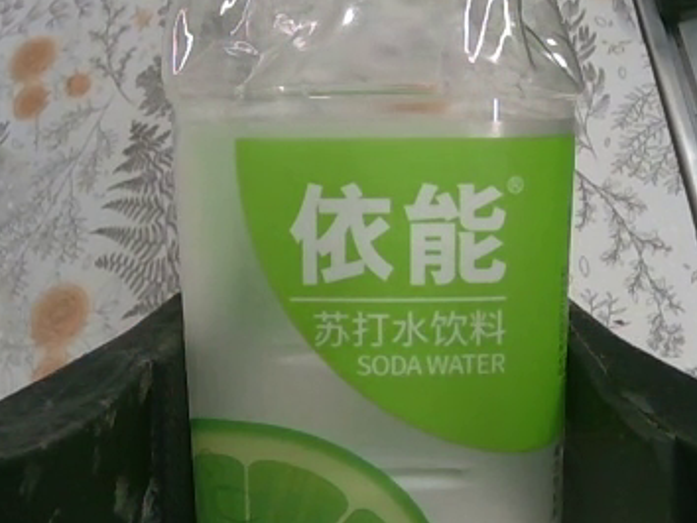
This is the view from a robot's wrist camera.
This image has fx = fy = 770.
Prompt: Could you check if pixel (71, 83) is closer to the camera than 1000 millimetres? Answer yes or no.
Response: yes

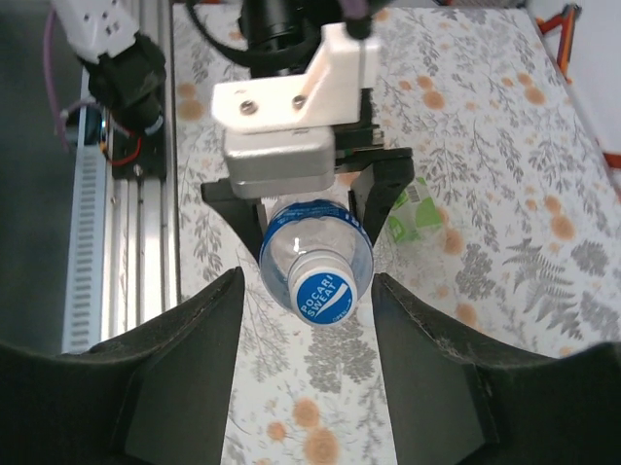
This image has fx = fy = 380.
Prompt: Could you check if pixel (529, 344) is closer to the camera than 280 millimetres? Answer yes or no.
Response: no

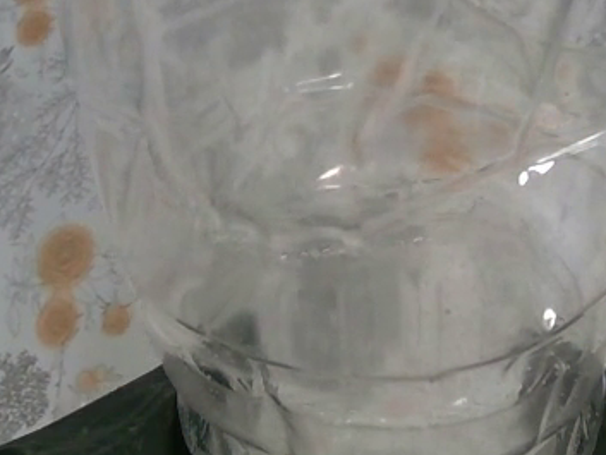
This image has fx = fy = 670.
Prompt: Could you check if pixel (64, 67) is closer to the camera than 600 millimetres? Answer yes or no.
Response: yes

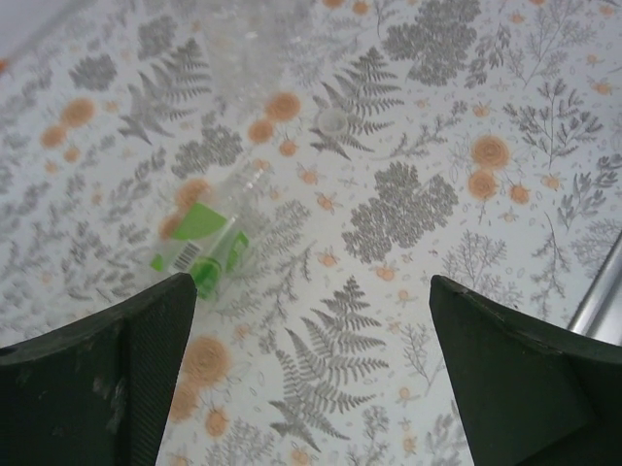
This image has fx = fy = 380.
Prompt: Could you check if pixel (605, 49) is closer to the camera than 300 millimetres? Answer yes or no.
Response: no

